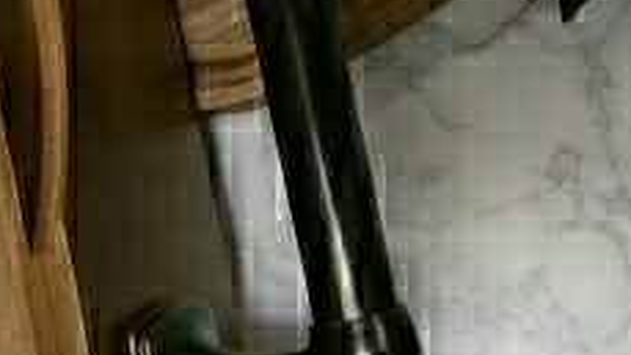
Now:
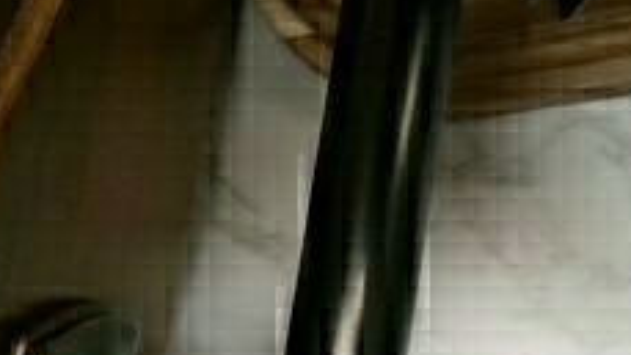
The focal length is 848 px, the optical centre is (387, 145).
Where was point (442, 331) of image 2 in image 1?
hidden
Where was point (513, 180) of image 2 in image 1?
hidden
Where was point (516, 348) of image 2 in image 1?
hidden
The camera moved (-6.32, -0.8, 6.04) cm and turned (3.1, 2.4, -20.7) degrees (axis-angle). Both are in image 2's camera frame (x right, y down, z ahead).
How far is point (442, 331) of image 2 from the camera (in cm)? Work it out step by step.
Match in image 1: hidden, so can't triangulate
Depth by eye ≈ 22.6 cm
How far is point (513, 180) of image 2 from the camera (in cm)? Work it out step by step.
Match in image 1: hidden, so can't triangulate
Depth by eye ≈ 22.9 cm
